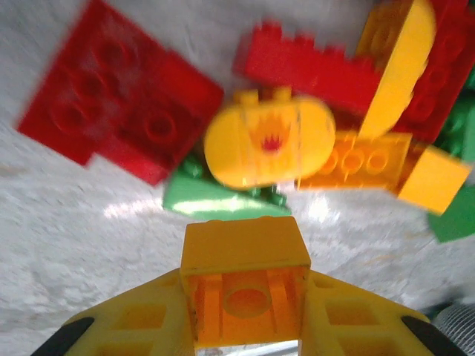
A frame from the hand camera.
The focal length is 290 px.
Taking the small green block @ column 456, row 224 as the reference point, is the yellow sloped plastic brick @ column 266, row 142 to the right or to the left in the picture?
left
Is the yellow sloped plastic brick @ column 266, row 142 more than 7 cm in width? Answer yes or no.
no
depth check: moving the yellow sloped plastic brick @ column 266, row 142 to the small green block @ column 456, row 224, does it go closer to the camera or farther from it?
farther
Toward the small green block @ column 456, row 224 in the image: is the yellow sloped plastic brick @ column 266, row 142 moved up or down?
down
